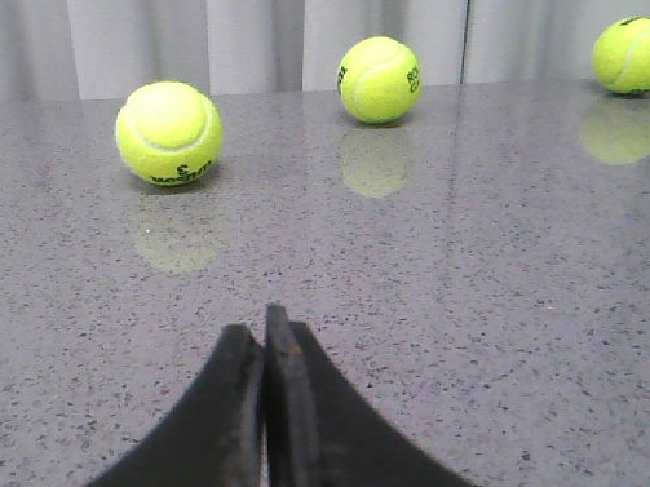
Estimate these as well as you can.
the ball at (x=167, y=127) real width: 3 inches.
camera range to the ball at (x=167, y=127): 16 inches.
